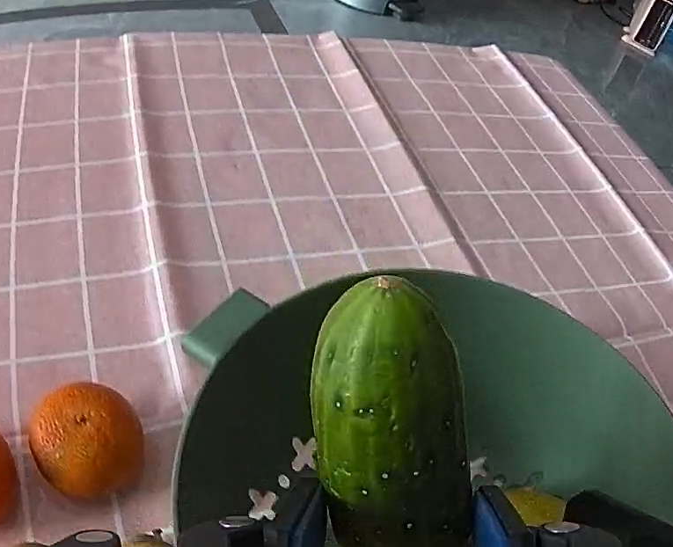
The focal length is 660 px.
1. Distance of the spot at pixel (363, 424) from camera < 200mm?
(A) Yes
(B) No
A
2. Distance of the spot at pixel (161, 92) from camera < 200mm?
(A) No
(B) Yes
A
3. Distance of the spot at pixel (296, 328) from camera < 400mm?
(A) Yes
(B) No
A
4. Distance of the spot at pixel (3, 56) from camera < 200mm?
(A) Yes
(B) No
B
5. Distance of the spot at pixel (453, 476) from camera < 190mm?
(A) No
(B) Yes
B
